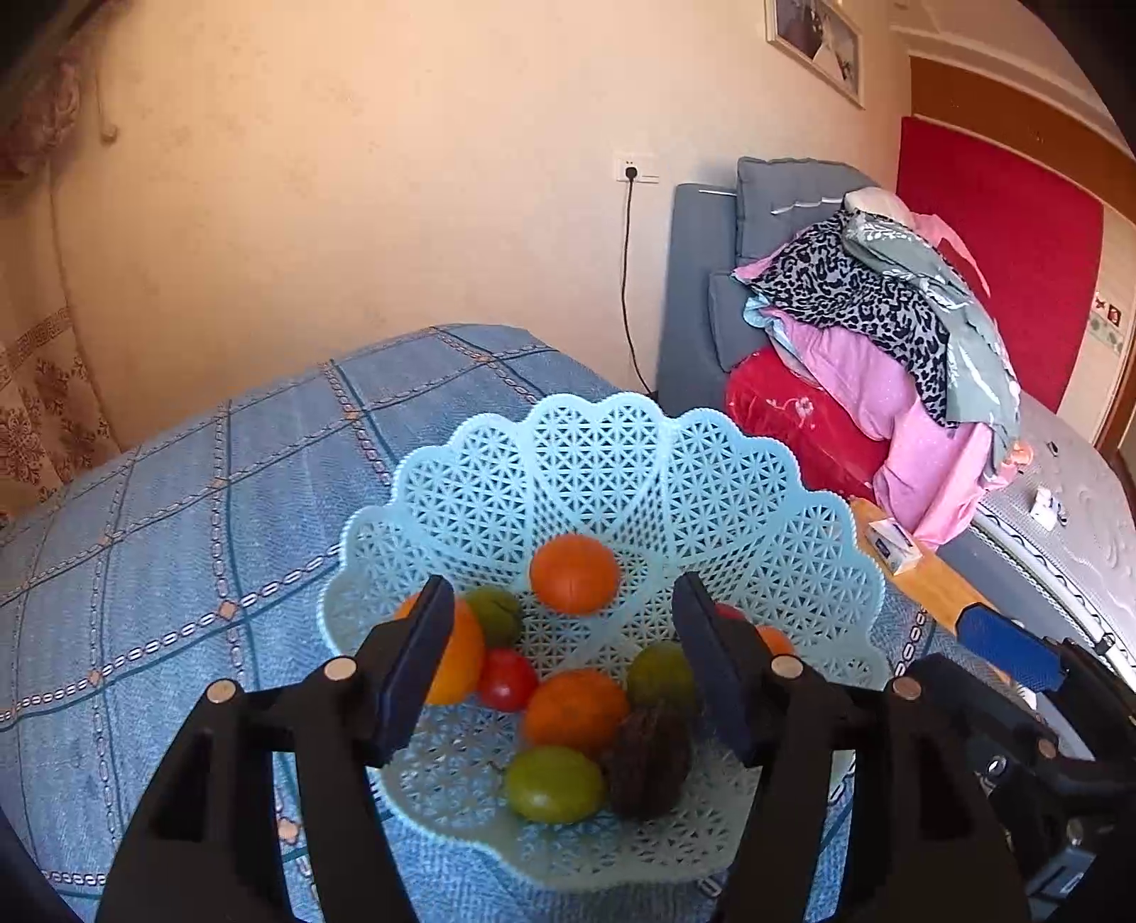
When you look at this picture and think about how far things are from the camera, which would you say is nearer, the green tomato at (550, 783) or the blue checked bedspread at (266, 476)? The green tomato
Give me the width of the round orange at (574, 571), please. 0.032 meters
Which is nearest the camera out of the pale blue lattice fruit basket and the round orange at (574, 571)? The round orange
